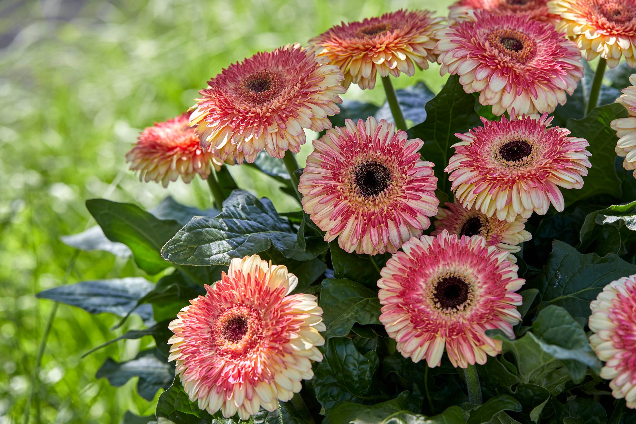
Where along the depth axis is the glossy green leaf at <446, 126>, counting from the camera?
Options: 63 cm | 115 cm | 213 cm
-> 63 cm
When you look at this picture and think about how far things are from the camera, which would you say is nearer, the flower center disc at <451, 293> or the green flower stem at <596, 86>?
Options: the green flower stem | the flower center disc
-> the flower center disc
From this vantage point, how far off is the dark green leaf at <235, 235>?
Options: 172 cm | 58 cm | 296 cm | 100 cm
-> 58 cm
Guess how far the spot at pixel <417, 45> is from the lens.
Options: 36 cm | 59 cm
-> 59 cm
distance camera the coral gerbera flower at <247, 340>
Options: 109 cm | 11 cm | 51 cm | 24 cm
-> 51 cm
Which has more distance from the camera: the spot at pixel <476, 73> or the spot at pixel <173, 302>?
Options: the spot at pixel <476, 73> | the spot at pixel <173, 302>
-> the spot at pixel <173, 302>
